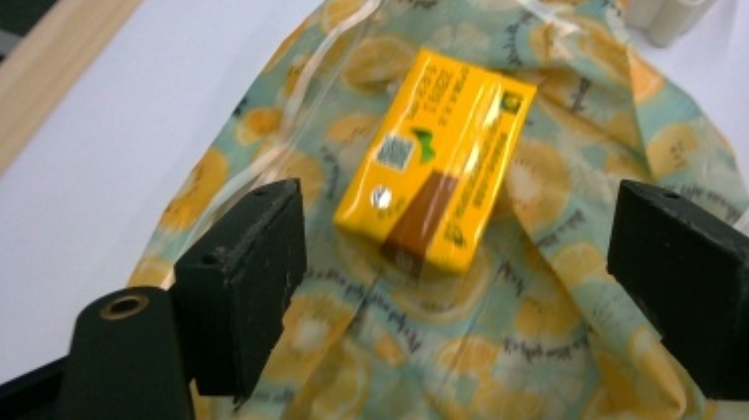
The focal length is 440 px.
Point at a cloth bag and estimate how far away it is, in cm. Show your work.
Location: (521, 340)
Edge pixels: (190, 176), (737, 176)
Span in pixels = 737 - 190 = 547 px
Physical span ≈ 24.5 cm
Depth = focal length · physical span / span in pixels = 440 · 24.5 / 547 = 19.7 cm
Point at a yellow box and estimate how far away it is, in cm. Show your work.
Location: (420, 194)
Edge pixels: (394, 260), (472, 65)
Span in pixels = √((472 - 394)² + (260 - 65)²) = 210 px
Physical span ≈ 6.5 cm
Depth = focal length · physical span / span in pixels = 440 · 6.5 / 210 = 13.6 cm
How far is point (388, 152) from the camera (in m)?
0.129
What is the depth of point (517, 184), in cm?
19.7
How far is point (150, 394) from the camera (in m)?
0.048
